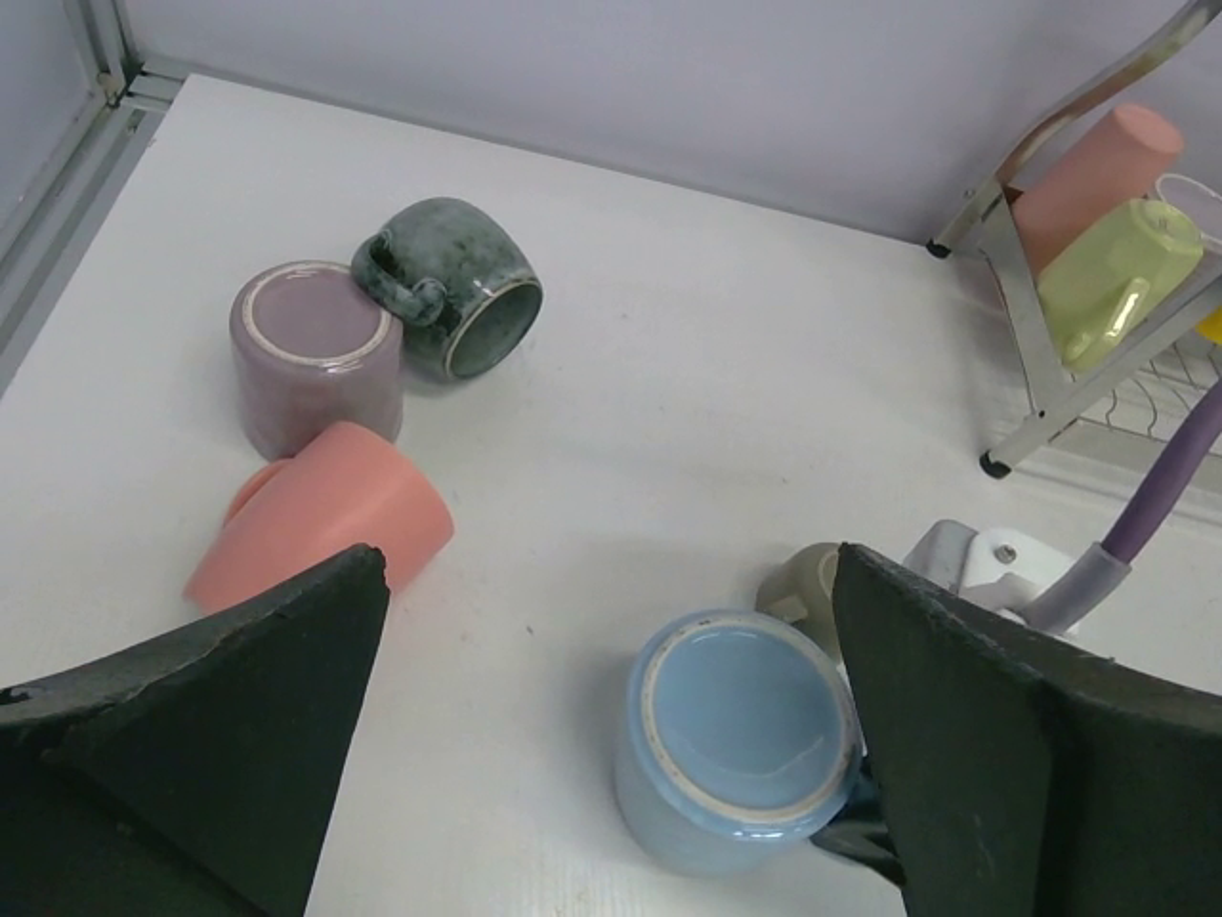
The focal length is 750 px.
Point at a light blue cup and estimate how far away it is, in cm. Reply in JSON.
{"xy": [739, 736], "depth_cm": 30.8}
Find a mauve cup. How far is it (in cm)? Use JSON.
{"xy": [316, 348], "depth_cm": 36.1}
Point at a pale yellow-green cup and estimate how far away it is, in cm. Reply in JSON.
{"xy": [1138, 253], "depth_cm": 53.0}
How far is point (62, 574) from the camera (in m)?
0.354
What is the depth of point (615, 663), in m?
0.405
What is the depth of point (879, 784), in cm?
12.2
